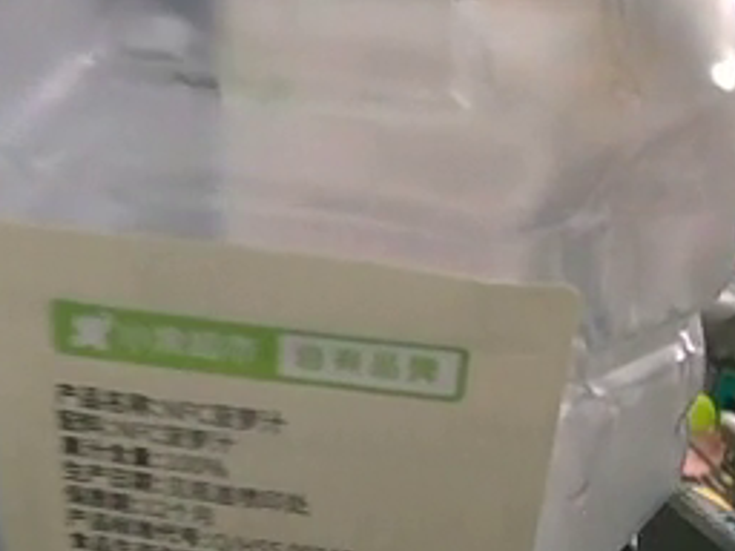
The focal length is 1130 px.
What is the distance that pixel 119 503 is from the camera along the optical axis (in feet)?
0.340

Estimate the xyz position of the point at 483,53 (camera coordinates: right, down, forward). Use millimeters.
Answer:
(9, -17, 88)

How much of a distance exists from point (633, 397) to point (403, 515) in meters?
0.024

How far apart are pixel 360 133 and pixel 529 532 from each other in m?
0.039

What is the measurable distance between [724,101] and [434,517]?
0.140 ft

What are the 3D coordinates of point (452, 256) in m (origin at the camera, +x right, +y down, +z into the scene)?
(0.007, -0.001, 0.090)

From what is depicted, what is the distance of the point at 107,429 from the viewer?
10.0cm

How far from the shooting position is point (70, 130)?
0.300 ft

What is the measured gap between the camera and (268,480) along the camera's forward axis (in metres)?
0.099

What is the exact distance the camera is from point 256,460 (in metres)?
0.099

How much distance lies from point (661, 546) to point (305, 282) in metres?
0.069

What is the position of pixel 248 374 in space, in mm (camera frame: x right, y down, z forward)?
(-10, 8, 95)

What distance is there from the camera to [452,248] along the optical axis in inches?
3.53

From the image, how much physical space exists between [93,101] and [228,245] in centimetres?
1.6

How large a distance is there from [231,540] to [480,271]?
0.117 feet

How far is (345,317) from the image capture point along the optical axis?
91 mm

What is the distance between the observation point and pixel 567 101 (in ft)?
0.292

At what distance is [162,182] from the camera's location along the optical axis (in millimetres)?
90
